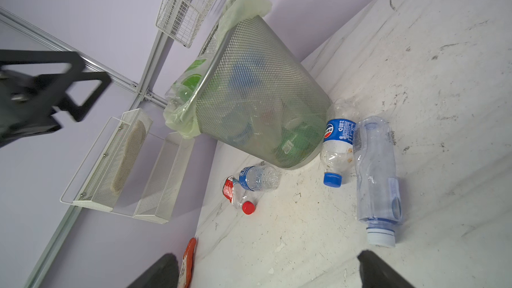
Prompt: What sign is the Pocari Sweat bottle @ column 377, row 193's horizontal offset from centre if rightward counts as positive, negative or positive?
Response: positive

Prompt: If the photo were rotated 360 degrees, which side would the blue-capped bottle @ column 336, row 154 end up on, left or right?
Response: right

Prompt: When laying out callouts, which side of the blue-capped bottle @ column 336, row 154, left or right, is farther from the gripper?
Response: right

